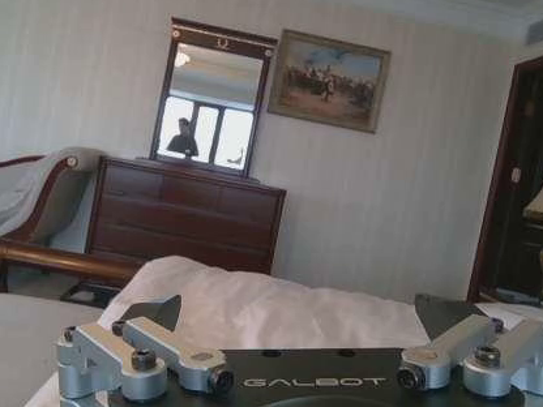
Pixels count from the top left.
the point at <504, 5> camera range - 3.71 m
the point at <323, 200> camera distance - 3.75 m
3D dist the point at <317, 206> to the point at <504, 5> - 2.01 m
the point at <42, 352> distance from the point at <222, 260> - 2.01 m
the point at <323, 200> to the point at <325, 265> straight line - 0.48 m
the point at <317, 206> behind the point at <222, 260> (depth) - 0.53 m
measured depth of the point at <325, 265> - 3.78 m
